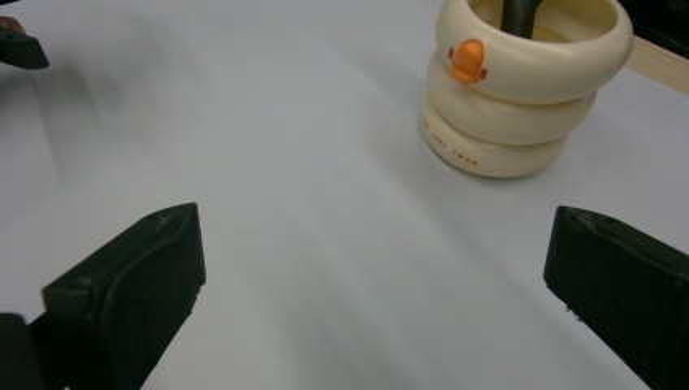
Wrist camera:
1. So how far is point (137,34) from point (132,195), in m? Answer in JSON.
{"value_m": 0.22}
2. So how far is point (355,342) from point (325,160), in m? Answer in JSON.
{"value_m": 0.13}
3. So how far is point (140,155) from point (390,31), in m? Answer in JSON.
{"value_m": 0.26}
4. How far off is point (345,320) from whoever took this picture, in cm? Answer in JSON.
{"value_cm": 19}
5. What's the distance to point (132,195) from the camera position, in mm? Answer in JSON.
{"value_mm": 247}
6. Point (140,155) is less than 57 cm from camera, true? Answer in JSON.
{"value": true}
